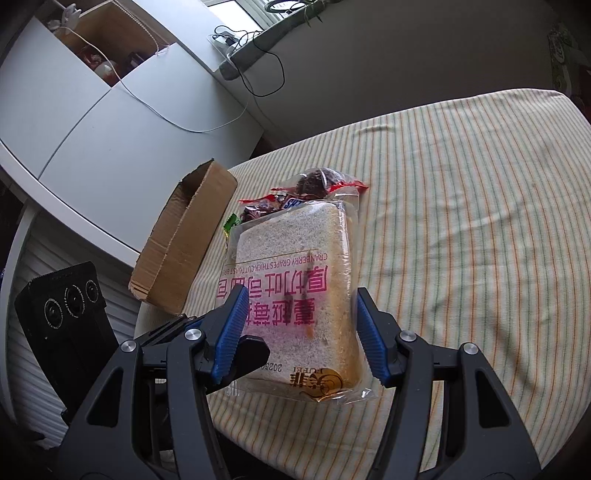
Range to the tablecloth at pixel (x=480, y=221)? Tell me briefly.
Its depth is about 0.130 metres.
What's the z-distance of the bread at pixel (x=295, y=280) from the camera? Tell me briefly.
Depth: 0.116 metres.
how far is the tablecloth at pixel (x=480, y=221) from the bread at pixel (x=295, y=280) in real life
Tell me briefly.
roughly 0.144 metres
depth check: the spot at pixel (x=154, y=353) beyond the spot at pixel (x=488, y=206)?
No
